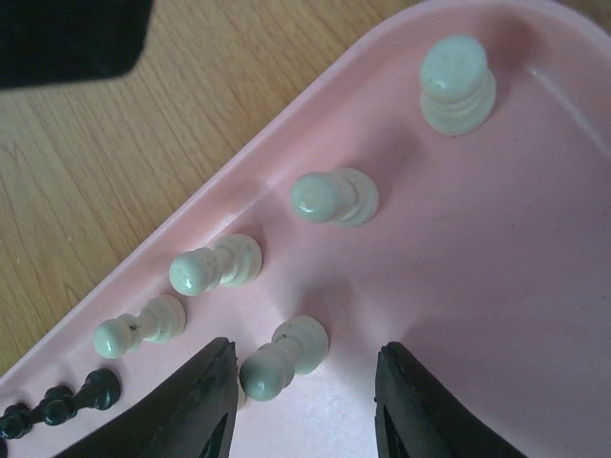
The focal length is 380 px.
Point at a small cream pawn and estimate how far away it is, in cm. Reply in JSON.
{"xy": [159, 322], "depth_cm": 12.0}
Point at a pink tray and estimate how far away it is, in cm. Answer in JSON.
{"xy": [478, 267], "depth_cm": 8.8}
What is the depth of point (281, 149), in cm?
10.3
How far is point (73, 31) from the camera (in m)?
0.030
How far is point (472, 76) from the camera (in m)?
0.062
